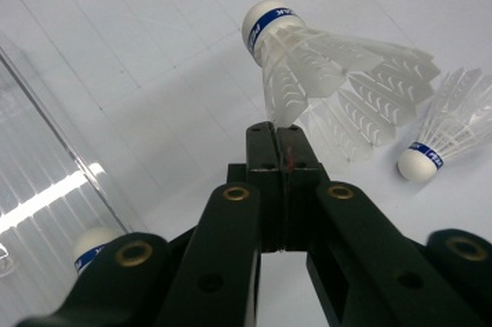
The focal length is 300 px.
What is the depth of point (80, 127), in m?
0.199
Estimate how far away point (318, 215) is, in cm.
7.9
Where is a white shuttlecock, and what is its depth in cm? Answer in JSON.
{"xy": [478, 112], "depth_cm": 19.6}
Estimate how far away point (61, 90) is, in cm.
20.3
